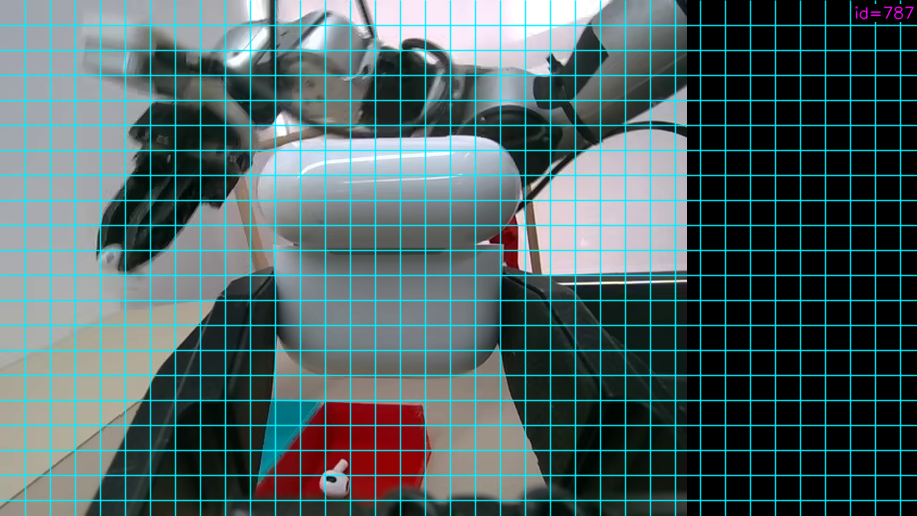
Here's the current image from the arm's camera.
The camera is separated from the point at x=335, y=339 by 3.5 inches.
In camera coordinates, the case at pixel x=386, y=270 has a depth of 3.4 inches.
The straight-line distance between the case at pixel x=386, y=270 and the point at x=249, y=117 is 9.2 inches.
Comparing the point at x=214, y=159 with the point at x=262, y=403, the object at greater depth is the point at x=214, y=159.
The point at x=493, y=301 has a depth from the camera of 3.5 inches.
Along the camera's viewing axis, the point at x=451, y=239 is 3.1 inches out.
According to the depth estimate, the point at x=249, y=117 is 11.3 inches from the camera.
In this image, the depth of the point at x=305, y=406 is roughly 12.5 inches.
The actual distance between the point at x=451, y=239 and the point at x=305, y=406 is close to 10.6 inches.
